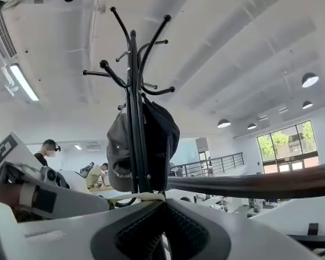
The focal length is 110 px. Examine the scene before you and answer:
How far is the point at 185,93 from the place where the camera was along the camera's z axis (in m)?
4.34

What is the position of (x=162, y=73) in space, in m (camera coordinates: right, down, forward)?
(0.002, -1.681, 3.338)

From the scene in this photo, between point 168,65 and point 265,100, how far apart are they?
474.6 cm

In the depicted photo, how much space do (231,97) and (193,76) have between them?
2.03 metres

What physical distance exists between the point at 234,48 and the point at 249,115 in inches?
158.92

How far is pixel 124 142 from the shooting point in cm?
32.9

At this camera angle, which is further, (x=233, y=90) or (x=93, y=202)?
(x=233, y=90)

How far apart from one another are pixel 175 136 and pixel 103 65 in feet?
0.84

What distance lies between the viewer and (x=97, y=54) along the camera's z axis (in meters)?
2.19

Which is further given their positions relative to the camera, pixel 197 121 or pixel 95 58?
pixel 197 121

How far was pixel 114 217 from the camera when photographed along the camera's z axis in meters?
0.06

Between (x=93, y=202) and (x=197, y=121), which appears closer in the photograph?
(x=93, y=202)

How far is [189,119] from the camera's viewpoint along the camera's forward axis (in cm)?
522.2

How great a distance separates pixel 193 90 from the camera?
4.15 m

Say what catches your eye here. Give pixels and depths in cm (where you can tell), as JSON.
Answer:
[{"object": "rack", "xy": [131, 105], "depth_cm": 33.7}, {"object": "cord", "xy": [130, 197]}]

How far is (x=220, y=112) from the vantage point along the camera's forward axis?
17.360 feet

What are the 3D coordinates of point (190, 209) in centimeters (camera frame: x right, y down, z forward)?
(2.1, 6.0, 7.3)

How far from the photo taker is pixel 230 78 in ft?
11.73
